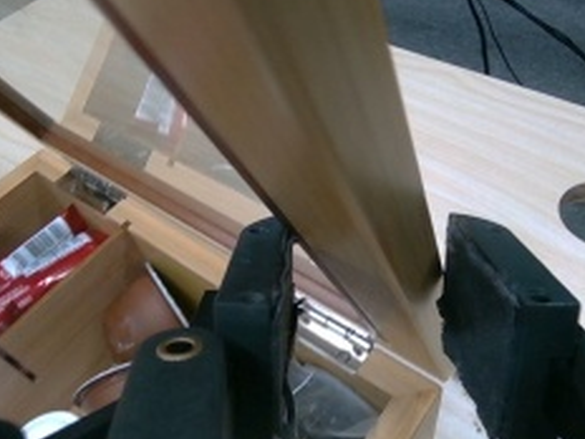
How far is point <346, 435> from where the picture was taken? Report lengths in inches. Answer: Roughly 7.0 inches.
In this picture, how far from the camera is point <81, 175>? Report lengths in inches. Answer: Roughly 10.7 inches.
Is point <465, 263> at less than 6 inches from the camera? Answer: Yep.
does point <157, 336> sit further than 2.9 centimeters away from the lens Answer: Yep.
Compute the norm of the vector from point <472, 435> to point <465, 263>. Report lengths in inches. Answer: Roughly 7.2 inches.
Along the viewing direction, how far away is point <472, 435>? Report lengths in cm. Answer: Roughly 23.9 centimeters.
